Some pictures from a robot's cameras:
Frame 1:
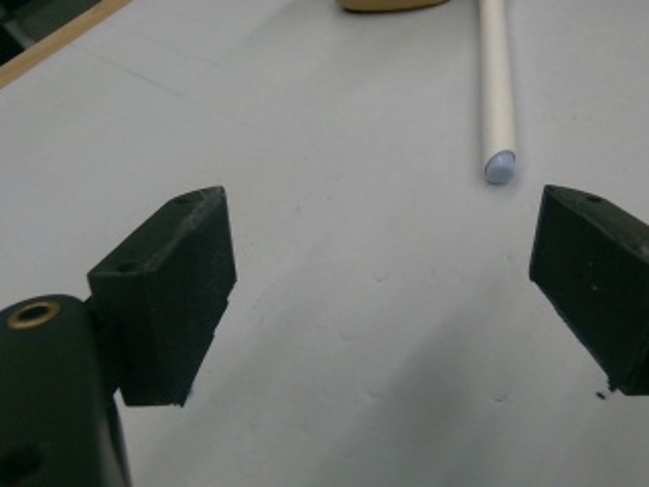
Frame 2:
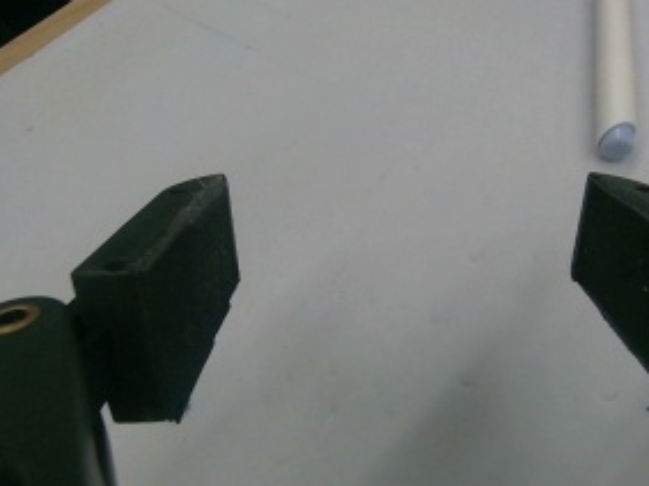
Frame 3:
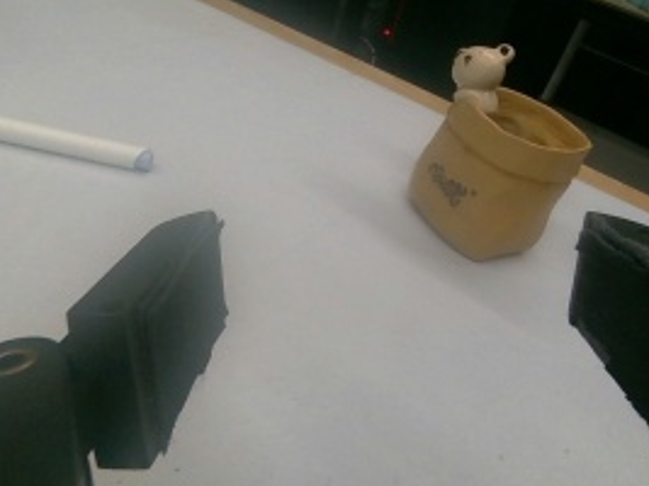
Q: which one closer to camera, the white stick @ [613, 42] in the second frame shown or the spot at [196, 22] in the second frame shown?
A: The white stick @ [613, 42] in the second frame shown.
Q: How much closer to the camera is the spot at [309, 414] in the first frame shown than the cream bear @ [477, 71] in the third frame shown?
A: 0.132 metres.
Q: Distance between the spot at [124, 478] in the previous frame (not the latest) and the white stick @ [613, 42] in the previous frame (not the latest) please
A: 0.226 metres.
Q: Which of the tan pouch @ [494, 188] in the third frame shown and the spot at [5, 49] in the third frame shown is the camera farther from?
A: The spot at [5, 49] in the third frame shown.
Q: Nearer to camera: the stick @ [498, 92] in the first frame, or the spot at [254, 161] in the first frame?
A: The stick @ [498, 92] in the first frame.
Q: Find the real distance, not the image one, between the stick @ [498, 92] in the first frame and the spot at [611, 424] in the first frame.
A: 0.132 metres.
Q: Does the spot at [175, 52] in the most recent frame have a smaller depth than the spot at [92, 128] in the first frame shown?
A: Nope.
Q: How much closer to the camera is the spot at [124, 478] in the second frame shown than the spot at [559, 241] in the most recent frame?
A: 0.183 metres.
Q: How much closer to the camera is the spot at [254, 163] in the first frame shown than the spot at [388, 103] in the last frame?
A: 0.251 metres.
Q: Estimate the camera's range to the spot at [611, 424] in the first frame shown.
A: 0.110 metres.
